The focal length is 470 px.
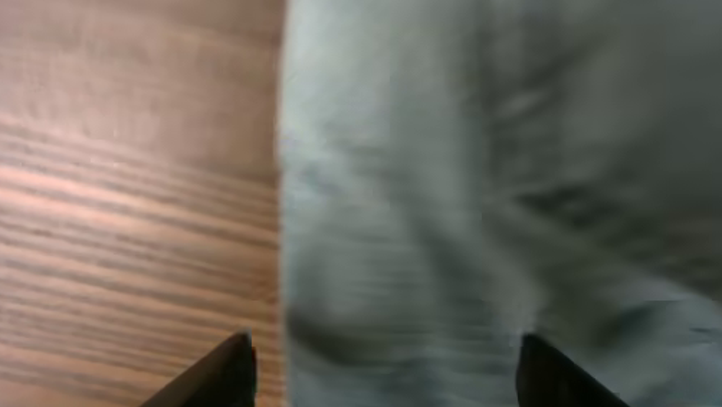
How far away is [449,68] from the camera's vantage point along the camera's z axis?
0.127 metres

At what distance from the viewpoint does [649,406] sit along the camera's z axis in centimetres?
18.2

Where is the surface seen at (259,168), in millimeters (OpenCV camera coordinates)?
(-30, -10, 141)

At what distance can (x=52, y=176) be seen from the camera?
14.1cm

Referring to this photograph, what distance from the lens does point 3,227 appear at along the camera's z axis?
0.491 feet

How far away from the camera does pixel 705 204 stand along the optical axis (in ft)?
0.479

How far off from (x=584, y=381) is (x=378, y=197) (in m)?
0.086

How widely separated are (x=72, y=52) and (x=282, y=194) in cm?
6.6

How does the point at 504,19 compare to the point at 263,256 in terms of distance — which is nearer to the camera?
the point at 504,19

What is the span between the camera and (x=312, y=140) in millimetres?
137

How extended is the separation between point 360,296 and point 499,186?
0.200ft

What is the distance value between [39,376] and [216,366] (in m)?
0.149

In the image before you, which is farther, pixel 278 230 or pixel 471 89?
pixel 278 230

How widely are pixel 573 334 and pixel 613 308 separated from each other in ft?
0.057

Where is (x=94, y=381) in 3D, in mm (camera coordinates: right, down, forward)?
(-102, 69, 187)

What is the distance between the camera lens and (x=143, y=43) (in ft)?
0.401

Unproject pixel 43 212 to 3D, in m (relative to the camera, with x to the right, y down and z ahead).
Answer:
(-0.096, 0.003, 0.147)

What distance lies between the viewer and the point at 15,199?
145 mm

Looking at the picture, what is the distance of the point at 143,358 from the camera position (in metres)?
0.181

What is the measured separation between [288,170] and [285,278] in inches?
1.62

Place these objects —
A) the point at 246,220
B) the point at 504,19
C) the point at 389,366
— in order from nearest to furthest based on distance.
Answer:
the point at 504,19 < the point at 246,220 < the point at 389,366

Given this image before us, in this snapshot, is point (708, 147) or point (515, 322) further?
point (515, 322)

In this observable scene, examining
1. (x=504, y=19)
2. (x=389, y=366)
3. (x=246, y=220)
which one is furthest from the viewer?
(x=389, y=366)
